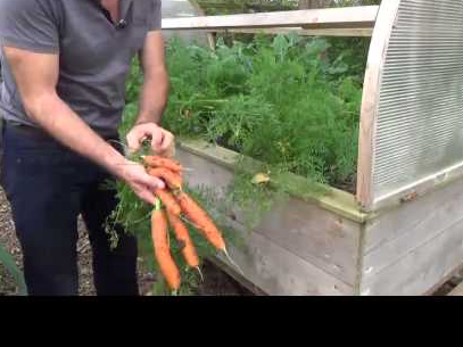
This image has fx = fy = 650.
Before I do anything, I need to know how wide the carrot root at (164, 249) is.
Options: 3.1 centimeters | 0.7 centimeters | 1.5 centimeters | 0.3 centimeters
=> 3.1 centimeters
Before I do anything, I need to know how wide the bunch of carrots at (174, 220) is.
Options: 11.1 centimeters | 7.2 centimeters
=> 11.1 centimeters
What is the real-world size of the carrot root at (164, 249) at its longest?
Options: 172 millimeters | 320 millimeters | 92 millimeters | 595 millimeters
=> 172 millimeters
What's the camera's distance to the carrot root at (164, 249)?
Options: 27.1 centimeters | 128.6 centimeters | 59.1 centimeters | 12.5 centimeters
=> 128.6 centimeters
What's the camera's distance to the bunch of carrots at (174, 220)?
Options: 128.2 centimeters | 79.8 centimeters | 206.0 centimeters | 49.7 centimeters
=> 128.2 centimeters
